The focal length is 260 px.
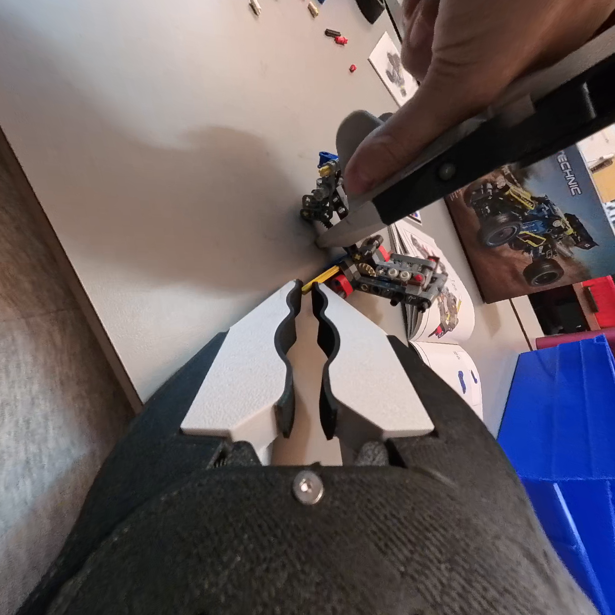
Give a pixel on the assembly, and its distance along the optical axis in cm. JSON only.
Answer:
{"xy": [389, 273], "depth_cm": 16.7}

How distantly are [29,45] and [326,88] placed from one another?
227 mm

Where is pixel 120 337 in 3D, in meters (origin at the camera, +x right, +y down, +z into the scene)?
(-0.072, 0.011, 0.100)

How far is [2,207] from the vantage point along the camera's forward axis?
0.318ft

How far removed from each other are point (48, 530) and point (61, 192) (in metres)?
0.122

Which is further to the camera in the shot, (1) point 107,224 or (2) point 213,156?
(2) point 213,156

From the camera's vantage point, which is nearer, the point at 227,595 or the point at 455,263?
the point at 227,595

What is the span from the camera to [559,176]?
0.308m

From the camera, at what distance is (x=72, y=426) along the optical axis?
9.6cm

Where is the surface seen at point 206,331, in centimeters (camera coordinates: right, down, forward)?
(-4.8, 1.1, 12.1)

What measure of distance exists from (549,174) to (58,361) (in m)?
0.480

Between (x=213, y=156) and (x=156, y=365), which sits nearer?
(x=156, y=365)

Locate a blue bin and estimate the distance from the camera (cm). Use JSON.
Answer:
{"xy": [565, 416], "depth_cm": 27.5}

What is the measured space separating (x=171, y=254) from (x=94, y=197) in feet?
0.115

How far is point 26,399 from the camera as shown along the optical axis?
93mm

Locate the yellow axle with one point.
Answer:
[321, 278]

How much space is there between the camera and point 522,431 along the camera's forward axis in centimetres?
28.5

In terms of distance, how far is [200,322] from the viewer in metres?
0.120

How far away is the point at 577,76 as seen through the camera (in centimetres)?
7.5

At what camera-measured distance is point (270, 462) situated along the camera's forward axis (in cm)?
12.4
